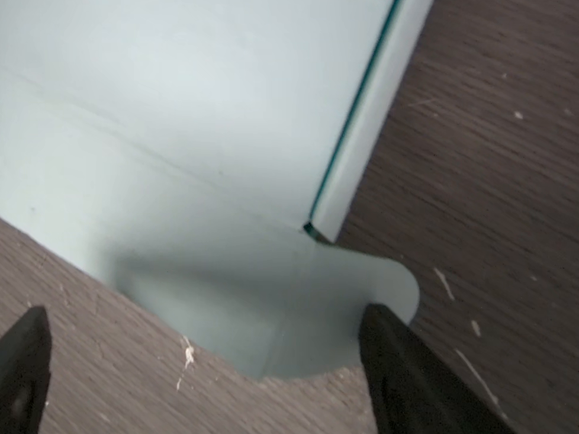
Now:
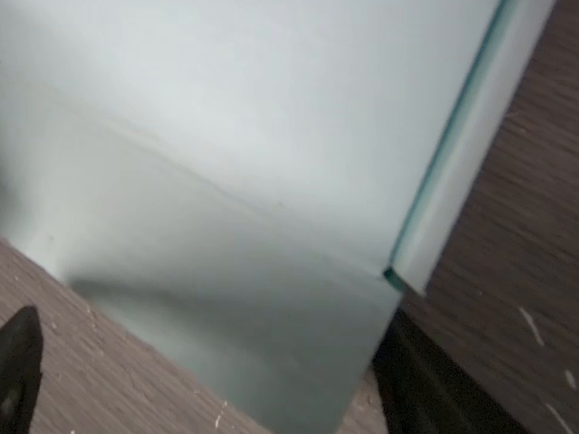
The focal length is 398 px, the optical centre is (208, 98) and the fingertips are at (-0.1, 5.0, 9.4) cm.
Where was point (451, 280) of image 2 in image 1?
[377, 246]
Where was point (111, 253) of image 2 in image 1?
[87, 222]
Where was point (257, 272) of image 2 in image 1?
[201, 233]
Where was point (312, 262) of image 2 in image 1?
[247, 221]
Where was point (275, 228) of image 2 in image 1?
[217, 194]
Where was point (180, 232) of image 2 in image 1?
[136, 202]
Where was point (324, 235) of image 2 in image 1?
[257, 197]
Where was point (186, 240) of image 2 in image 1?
[141, 209]
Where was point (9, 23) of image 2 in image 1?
out of view
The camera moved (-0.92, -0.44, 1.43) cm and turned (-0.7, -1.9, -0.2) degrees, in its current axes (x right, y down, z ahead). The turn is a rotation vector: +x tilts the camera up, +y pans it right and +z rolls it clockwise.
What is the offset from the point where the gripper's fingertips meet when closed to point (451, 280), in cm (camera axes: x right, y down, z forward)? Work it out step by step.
Same point in image 1: (377, 246)
Lens distortion: small
With the camera's turn undone = (377, 246) rotated by (0.7, 1.9, 0.2) degrees = (391, 243)
Disparity in x = 391 - 451 = -60 px
Pixels from centre = 391 - 208 = 183 px
Depth = (focal length * move right - pixels from centre * move ahead) / disparity = (398 * (-0.92) - 183 * 1.43) / (-60) = (-366.16 - 261.69) / (-60) = -627.85 / (-60) = 10.5 cm
Right of the camera: about 6.4 cm
Down from the camera: about 4.5 cm
From the fingertips = (right, down, depth) - fingertips = (6.4, 4.5, 10.5) - (-0.1, 5.0, 9.4) = (6.5, -0.5, 1.1) cm
Between the fingers? no
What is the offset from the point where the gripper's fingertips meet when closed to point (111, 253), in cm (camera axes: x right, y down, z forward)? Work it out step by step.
Same point in image 1: (87, 222)
Lens distortion: small
With the camera's turn undone = (87, 222) rotated by (0.7, 1.9, 0.2) degrees = (101, 215)
Disparity in y = 215 - 253 = -38 px
Pixels from centre = 215 - 98 = 117 px
Depth = (focal length * move down - pixels from centre * move ahead) / disparity = (398 * (-0.44) - 117 * 1.43) / (-38) = (-175.12 - 167.31) / (-38) = -342.43 / (-38) = 9.0 cm
Right of the camera: about -2.2 cm
Down from the camera: about 3.3 cm
From the fingertips = (right, down, depth) - fingertips = (-2.2, 3.3, 9.0) - (-0.1, 5.0, 9.4) = (-2.1, -1.7, -0.4) cm
Between the fingers? maybe
